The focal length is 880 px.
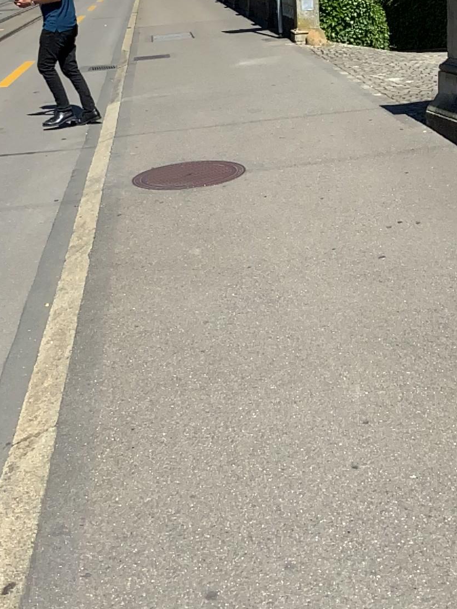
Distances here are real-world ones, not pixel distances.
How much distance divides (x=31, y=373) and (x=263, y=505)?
4.08 ft

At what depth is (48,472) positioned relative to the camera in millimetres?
2596

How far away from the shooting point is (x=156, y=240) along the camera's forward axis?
4.35 meters

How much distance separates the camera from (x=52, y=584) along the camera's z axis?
7.04ft

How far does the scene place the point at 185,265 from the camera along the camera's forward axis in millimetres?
4005

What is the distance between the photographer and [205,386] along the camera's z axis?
2947 millimetres

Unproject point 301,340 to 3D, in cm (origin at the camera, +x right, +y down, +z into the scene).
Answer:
(26, 13, 318)

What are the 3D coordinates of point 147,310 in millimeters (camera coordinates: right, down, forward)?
(-323, 25, 3588)

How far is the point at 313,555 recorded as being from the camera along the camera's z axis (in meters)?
2.11

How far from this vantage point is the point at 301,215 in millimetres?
4460

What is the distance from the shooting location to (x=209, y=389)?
2.92m

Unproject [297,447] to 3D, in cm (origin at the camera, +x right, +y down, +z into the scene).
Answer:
(20, 41, 254)

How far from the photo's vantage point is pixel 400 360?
2.96 m
